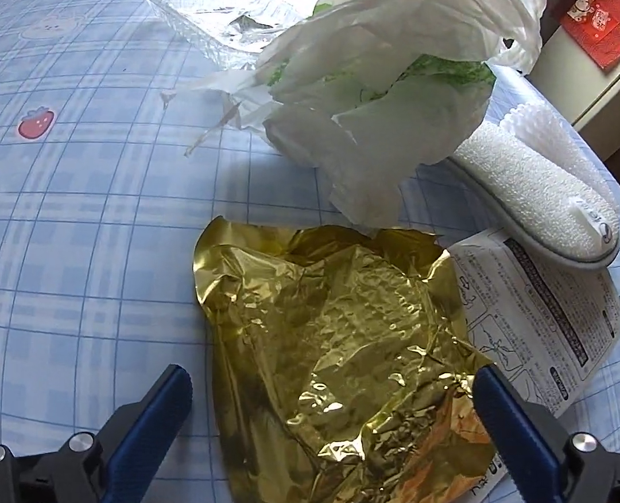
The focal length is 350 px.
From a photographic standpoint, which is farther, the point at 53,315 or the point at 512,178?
the point at 512,178

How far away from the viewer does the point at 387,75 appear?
123 millimetres

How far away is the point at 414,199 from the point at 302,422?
0.466 feet

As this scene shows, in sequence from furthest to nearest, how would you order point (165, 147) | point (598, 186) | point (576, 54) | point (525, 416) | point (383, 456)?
point (576, 54) > point (598, 186) > point (165, 147) > point (383, 456) > point (525, 416)

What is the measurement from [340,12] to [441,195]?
5.47 inches

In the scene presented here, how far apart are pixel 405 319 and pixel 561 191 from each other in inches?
5.26

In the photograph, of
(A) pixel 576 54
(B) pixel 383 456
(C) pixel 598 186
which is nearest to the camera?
(B) pixel 383 456

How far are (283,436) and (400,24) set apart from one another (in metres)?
0.14

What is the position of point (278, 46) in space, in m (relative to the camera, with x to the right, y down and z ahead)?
(-0.012, -0.070, 0.105)

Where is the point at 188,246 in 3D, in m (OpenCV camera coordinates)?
(-0.051, -0.002, 0.143)

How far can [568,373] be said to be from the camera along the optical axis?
0.14 metres

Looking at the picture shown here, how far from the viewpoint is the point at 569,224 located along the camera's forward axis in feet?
0.50

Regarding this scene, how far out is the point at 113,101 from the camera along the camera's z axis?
6.79 inches

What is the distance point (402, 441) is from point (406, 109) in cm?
13.4

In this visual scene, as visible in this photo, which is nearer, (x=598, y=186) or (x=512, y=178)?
(x=512, y=178)

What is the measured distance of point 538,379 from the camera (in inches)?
5.48

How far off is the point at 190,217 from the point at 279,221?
1.61 inches

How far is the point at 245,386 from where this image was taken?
11.0cm

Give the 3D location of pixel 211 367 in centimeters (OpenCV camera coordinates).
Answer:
(-3.7, 4.2, 12.2)

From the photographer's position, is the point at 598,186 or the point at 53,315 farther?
the point at 598,186

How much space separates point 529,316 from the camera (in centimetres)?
15.2

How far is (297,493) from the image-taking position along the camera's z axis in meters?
0.10

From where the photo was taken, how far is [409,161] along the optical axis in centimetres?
15.5
